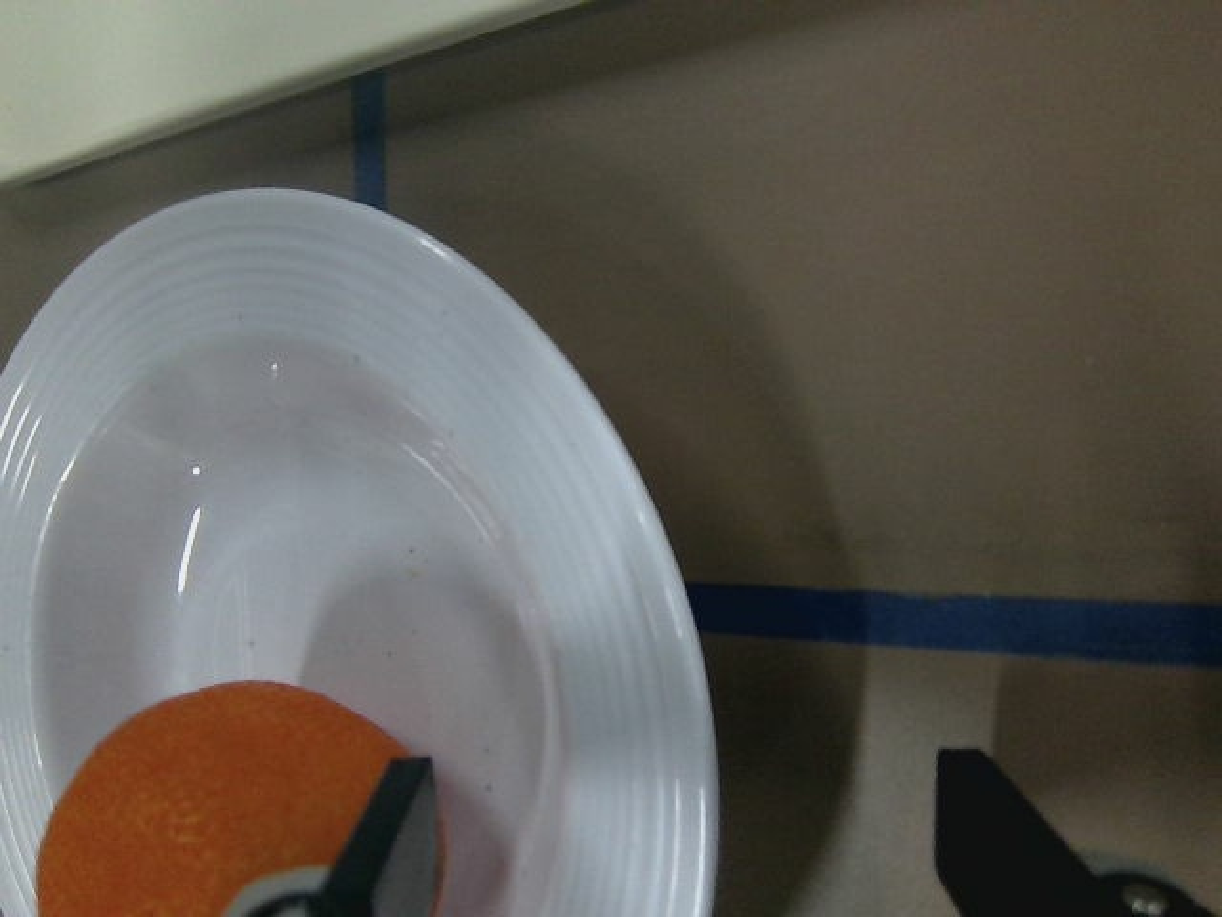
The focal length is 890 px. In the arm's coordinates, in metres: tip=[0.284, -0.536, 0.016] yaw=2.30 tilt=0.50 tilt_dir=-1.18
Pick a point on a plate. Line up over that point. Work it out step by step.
Plate: at (298, 453)
Where the gripper would land: (680, 778)
Gap right in the image ≈ -0.096 m
Gap up in the image ≈ 0.063 m
Image right, in the arm's axes = (cos(yaw), sin(yaw)) = (cos(2.30), sin(2.30)) = (-0.666, 0.746)
Image up, in the arm's axes = (-sin(yaw), cos(yaw)) = (-0.746, -0.666)
Move = gap right * image right + gap up * image up = -0.096 * (-0.666, 0.746) + 0.063 * (-0.746, -0.666) = (0.017, -0.114) m
Target = tip + move = (0.284, -0.536) + (0.017, -0.114) = (0.301, -0.650) m
Distance to move = sqrt(0.017^2 + (-0.114)^2) = 0.115 m
Lined up before moving (within 0.02 m)? 0.115 >= 0.02, so no
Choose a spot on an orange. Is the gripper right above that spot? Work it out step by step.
Orange: at (239, 782)
Where the gripper would land: (680, 778)
Gap right in the image ≈ -0.070 m
Gap up in the image ≈ 0.001 m
Image right, in the arm's axes = (cos(yaw), sin(yaw)) = (cos(2.30), sin(2.30)) = (-0.666, 0.746)
Image up, in the arm's axes = (-sin(yaw), cos(yaw)) = (-0.746, -0.666)
Move = gap right * image right + gap up * image up = -0.070 * (-0.666, 0.746) + 0.001 * (-0.746, -0.666) = (0.046, -0.053) m
Target = tip + move = (0.284, -0.536) + (0.046, -0.053) = (0.330, -0.589) m
Distance to move = sqrt(0.046^2 + (-0.053)^2) = 0.070 m
Lined up (within 0.02 m)? 0.070 >= 0.02, so no
